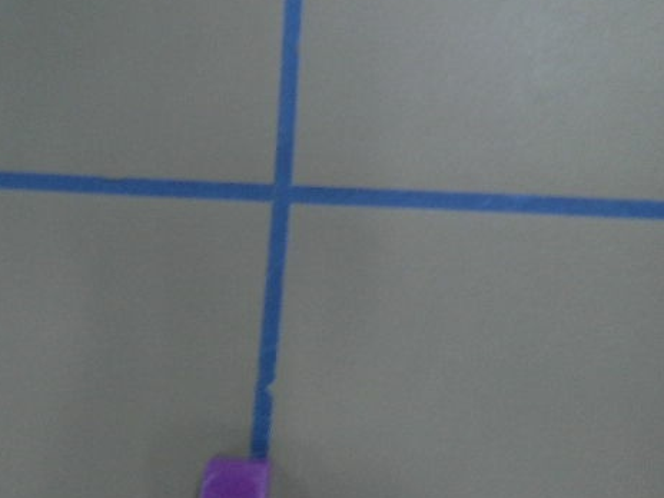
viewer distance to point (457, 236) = 14 inches
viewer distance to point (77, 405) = 13 inches
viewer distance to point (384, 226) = 14 inches
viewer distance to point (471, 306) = 14 inches
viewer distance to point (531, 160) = 14 inches
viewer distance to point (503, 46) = 14 inches
